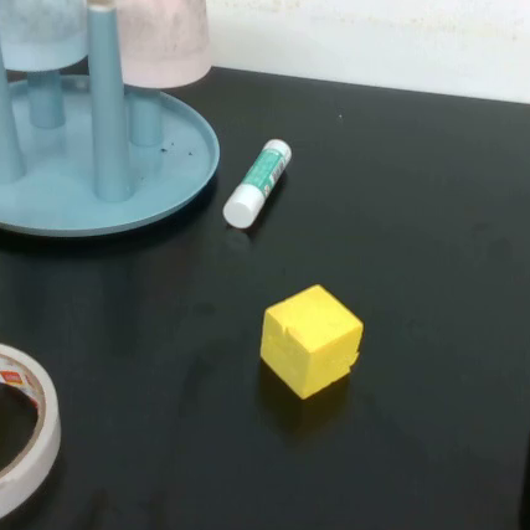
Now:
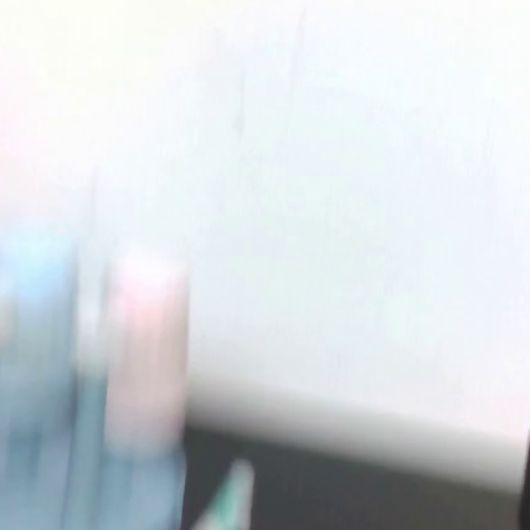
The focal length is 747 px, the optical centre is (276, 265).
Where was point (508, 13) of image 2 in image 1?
out of view
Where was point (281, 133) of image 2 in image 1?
out of view
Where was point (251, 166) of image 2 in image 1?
out of view
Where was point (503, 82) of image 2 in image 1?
out of view
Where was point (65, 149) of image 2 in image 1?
out of view
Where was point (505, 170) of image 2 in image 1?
out of view
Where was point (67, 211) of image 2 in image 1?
out of view
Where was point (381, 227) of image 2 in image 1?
out of view
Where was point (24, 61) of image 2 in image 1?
out of view
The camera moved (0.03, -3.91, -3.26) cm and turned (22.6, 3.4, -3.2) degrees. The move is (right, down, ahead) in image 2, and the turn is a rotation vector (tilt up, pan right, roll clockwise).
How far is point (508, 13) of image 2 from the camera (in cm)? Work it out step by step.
Same point in image 1: out of view, so can't triangulate
Estimated depth ~ 55.3 cm
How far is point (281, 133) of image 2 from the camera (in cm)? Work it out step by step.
Same point in image 1: out of view, so can't triangulate
Estimated depth ~ 61.4 cm
